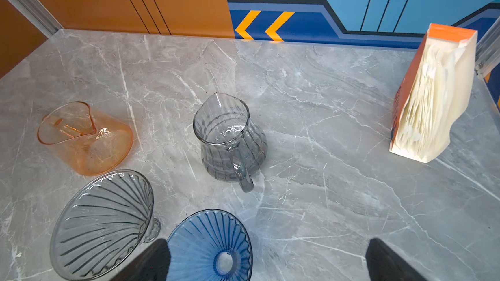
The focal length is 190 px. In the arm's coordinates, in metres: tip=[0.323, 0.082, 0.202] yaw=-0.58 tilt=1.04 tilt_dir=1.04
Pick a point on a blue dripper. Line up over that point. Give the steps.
Blue dripper: at (210, 263)
Going straight down, the gripper lands at: (281, 262)
Gap right in the image ≈ -0.091 m
Gap up in the image ≈ 0.000 m
Image right, in the arm's axes = (cos(yaw), sin(yaw)) = (cos(-0.58), sin(-0.58)) = (0.836, -0.548)
Image up, in the arm's axes = (-sin(yaw), cos(yaw)) = (0.548, 0.836)
Move = gap right · image right + gap up · image up = -0.091 · (0.836, -0.548) + 0.000 · (0.548, 0.836) = (-0.076, 0.050) m
New position = tip + move = (0.323, 0.082) + (-0.076, 0.050) = (0.247, 0.132) m
Distance to move = √((-0.076)² + 0.050²) = 0.091 m
Lined up to begin with (within 0.02 m)? 0.091 ≥ 0.02, so no
